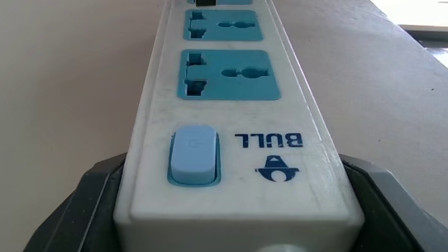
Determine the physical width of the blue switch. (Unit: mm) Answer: 11 mm.
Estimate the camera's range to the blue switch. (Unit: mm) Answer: 78 mm.
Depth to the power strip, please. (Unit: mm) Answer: 75 mm.
